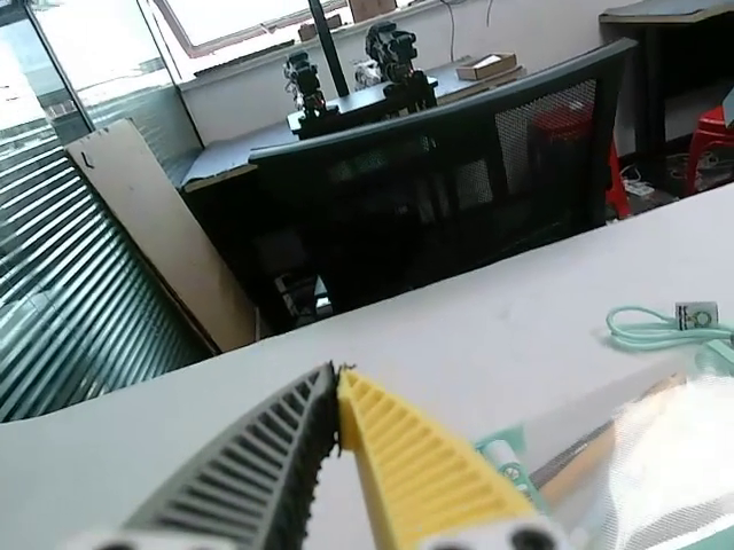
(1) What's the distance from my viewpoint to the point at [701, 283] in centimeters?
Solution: 45 cm
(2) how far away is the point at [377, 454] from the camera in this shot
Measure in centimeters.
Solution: 10 cm
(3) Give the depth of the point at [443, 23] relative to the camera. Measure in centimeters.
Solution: 204 cm
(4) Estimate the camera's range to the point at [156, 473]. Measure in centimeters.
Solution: 46 cm
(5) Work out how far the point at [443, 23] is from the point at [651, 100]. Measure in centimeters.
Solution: 92 cm
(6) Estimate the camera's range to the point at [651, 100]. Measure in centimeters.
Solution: 214 cm
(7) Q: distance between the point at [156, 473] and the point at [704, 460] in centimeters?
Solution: 42 cm
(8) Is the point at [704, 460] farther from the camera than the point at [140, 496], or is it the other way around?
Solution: The point at [140, 496]
